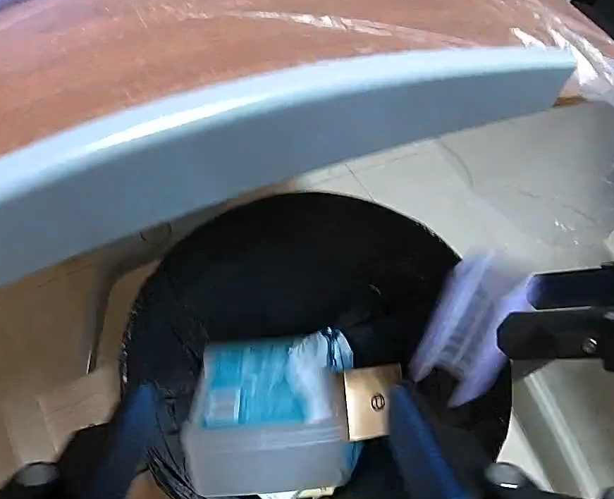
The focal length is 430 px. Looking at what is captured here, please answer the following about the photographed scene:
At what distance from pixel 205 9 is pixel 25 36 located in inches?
3.32

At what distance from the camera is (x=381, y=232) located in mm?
304

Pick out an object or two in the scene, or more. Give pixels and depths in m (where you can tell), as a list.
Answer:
- brown carton [371, 401]
- black lined bin [202, 278]: 0.283 m
- roller [467, 334]
- blue label [266, 419]
- plastic-covered table [202, 24]: 0.163 m

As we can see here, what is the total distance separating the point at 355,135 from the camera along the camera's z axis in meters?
0.14

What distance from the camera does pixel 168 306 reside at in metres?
0.26

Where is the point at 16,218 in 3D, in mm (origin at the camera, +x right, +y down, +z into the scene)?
(-72, -9, 90)

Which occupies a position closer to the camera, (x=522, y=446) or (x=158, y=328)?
(x=158, y=328)

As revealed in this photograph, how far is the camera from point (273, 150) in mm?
126

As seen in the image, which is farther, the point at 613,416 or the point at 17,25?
the point at 613,416

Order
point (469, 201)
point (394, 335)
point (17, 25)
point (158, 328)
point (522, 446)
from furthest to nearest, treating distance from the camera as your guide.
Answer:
point (469, 201) > point (522, 446) > point (394, 335) > point (158, 328) > point (17, 25)

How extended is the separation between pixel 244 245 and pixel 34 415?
72.9cm

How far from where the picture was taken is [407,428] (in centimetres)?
9.6

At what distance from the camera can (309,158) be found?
137 mm

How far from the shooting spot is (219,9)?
0.17 metres

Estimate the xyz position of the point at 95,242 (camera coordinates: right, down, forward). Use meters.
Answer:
(-0.060, -0.003, 0.114)

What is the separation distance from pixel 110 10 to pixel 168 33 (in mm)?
43

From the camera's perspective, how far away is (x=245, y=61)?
0.15m

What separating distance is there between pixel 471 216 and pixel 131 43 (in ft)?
3.49
